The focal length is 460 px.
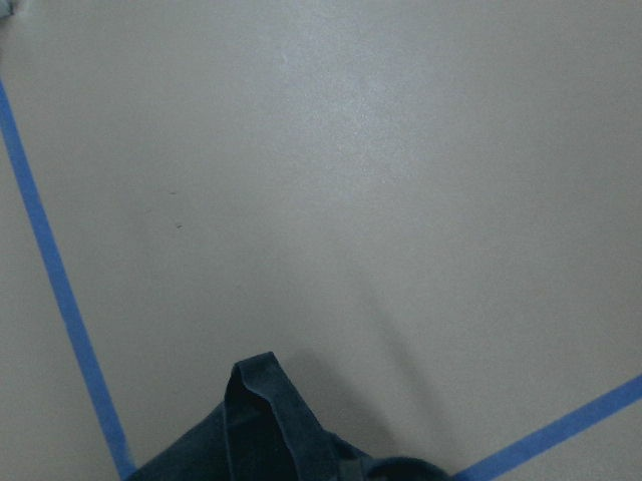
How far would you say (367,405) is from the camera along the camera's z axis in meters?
0.24

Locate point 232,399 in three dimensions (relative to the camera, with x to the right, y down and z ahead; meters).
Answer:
(-0.045, 0.080, 0.232)

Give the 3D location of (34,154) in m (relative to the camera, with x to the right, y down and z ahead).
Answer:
(-0.176, -0.052, 0.283)

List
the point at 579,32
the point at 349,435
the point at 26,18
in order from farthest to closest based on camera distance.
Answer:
the point at 26,18 > the point at 579,32 > the point at 349,435

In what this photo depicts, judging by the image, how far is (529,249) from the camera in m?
0.25

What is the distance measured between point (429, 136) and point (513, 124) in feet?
0.16

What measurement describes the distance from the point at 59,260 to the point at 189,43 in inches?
6.11

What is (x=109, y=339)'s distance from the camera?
25.4 cm

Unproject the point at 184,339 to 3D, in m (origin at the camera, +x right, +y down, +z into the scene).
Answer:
(-0.075, 0.054, 0.252)

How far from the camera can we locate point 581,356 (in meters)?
0.24

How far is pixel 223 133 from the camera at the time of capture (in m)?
0.28

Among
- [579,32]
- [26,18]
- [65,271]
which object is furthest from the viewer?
[26,18]

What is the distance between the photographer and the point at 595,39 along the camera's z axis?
11.16 inches

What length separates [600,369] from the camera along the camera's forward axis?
0.776 ft

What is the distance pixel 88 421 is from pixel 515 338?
228 millimetres

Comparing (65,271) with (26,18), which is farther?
(26,18)

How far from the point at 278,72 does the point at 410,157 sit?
0.10 meters

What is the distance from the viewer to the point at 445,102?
278 millimetres

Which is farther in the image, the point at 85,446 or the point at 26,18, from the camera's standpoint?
the point at 26,18

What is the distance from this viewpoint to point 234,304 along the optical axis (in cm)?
25.5

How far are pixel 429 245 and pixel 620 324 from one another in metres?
0.11

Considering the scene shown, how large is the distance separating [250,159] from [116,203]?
8.2 centimetres
